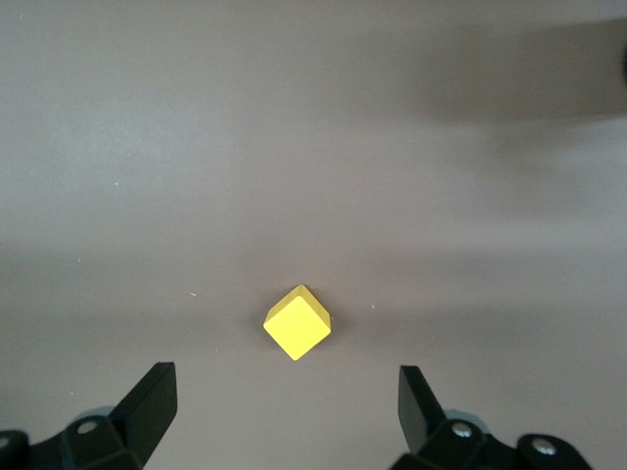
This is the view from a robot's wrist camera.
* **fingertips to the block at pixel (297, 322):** 0.201 m.
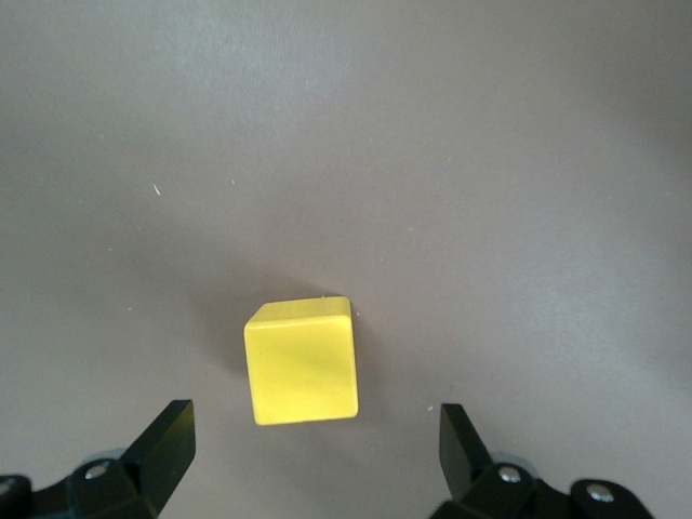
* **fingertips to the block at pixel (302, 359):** 0.025 m.
